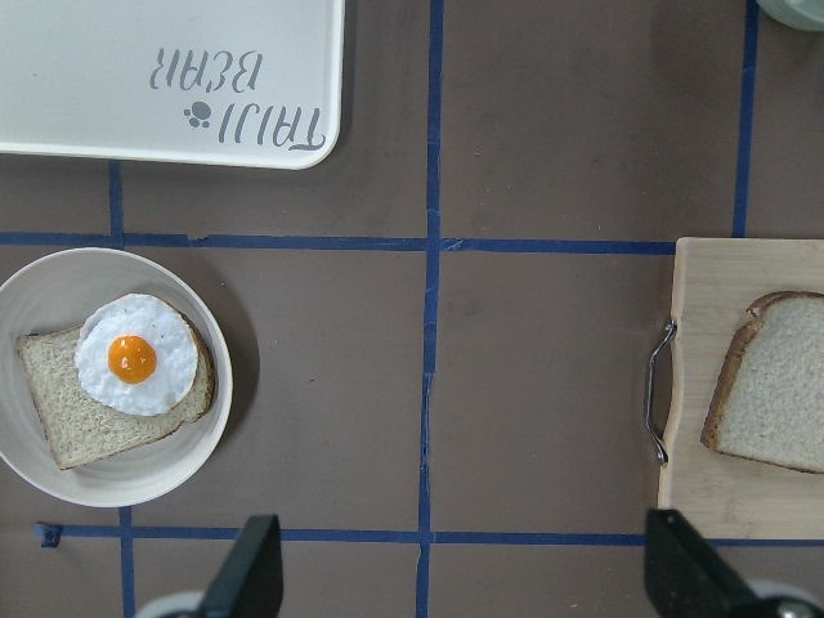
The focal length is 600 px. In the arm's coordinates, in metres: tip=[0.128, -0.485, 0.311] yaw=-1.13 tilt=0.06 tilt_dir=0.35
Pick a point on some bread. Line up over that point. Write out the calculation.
Bread: pixel (765, 417)
Where the gripper would land: (429, 362)
Error right in the image ≈ 0.257 m
Error up in the image ≈ -0.047 m
Image right, in the arm's axes = (cos(yaw), sin(yaw)) = (cos(-1.13), sin(-1.13)) = (0.427, -0.904)
Image up, in the arm's axes = (-sin(yaw), cos(yaw)) = (0.904, 0.427)
Move = error right * image right + error up * image up = 0.257 * (0.427, -0.904) + (-0.047) * (0.904, 0.427) = (0.067, -0.252) m
New position = tip + move = (0.128, -0.485) + (0.067, -0.252) = (0.195, -0.737) m
Length of the move = sqrt(0.067^2 + (-0.252)^2) = 0.261 m
Already lined up (within 0.02 m)? 0.261 >= 0.02, so no
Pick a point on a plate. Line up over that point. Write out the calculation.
Plate: pixel (58, 290)
Where the gripper would land: (429, 362)
Error right in the image ≈ -0.280 m
Error up in the image ≈ 0.065 m
Image right, in the arm's axes = (cos(yaw), sin(yaw)) = (cos(-1.13), sin(-1.13)) = (0.427, -0.904)
Image up, in the arm's axes = (-sin(yaw), cos(yaw)) = (0.904, 0.427)
Move = error right * image right + error up * image up = -0.280 * (0.427, -0.904) + 0.065 * (0.904, 0.427) = (-0.061, 0.281) m
New position = tip + move = (0.128, -0.485) + (-0.061, 0.281) = (0.067, -0.204) m
Length of the move = sqrt((-0.061)^2 + 0.281^2) = 0.288 m
Already lined up (within 0.02 m)? 0.288 >= 0.02, so no
